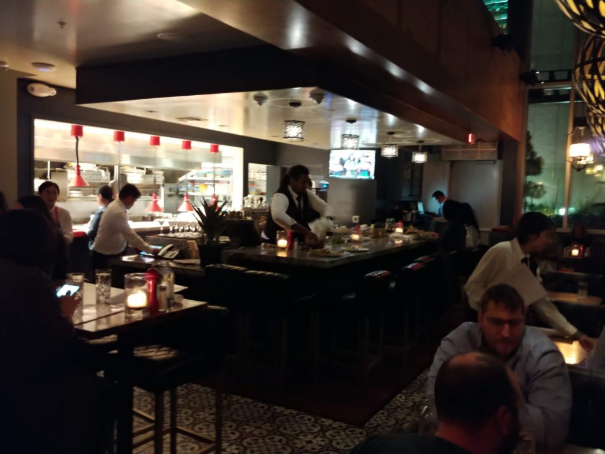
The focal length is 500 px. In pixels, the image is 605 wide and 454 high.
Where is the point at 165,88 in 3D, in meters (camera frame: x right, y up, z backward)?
(-1.39, 1.40, -5.10)

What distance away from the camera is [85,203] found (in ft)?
28.8

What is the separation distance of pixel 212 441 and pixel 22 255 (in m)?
1.63

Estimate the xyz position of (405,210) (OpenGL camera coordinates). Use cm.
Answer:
(230, 36, -1131)

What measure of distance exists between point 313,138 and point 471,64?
3202 mm

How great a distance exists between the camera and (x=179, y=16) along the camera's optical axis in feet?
12.5

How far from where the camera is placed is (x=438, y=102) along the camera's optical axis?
633 centimetres

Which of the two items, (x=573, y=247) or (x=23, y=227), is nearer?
(x=23, y=227)

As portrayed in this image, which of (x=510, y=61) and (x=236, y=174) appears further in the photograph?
(x=236, y=174)

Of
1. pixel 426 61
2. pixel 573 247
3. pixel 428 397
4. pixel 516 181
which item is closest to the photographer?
pixel 428 397

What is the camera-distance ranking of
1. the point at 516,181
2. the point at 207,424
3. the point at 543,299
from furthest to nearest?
the point at 516,181, the point at 207,424, the point at 543,299

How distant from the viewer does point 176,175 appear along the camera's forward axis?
1107 cm

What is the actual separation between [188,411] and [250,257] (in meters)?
1.43

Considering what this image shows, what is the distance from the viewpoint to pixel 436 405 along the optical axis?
140 cm

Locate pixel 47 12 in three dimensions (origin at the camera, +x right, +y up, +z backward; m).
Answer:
(-1.91, 1.60, -3.77)

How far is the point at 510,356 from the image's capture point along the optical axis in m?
2.17

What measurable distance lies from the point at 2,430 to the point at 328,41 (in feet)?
10.2

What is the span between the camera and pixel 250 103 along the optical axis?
535 centimetres

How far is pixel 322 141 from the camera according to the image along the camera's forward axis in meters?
9.49

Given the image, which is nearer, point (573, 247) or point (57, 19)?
point (57, 19)

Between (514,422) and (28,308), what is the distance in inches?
77.1

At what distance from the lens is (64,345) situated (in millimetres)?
2258

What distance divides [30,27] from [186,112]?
2194 mm
